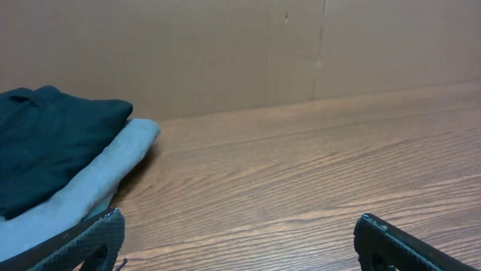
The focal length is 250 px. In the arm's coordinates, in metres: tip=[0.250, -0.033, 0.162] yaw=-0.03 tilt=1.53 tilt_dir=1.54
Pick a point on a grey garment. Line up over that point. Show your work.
Grey garment: pixel (57, 214)
Where the gripper would land: below the picture
Offset right in the picture: about -0.202 m
Offset up in the picture: about 0.121 m
Picture right, in the arm's axes = (cos(yaw), sin(yaw)) = (cos(-0.03), sin(-0.03)) = (1.000, -0.030)
Picture up, in the arm's axes = (-sin(yaw), cos(yaw)) = (0.030, 1.000)
Move = offset right * picture right + offset up * picture up = -0.202 * (1.000, -0.030) + 0.121 * (0.030, 1.000) = (-0.198, 0.127) m
Goal = tip + move = (0.250, -0.033) + (-0.198, 0.127) = (0.052, 0.094) m
Distance to move = sqrt((-0.198)^2 + 0.127^2) = 0.235 m
Lined up already (within 0.02 m)? 0.235 >= 0.02, so no
